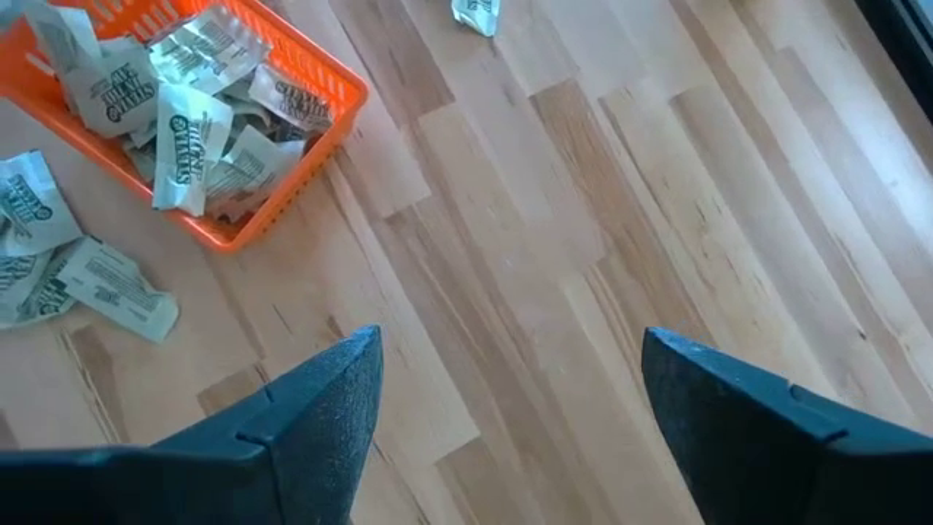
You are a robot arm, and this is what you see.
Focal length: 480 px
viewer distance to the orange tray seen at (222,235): 25.2 cm
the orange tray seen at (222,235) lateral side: left
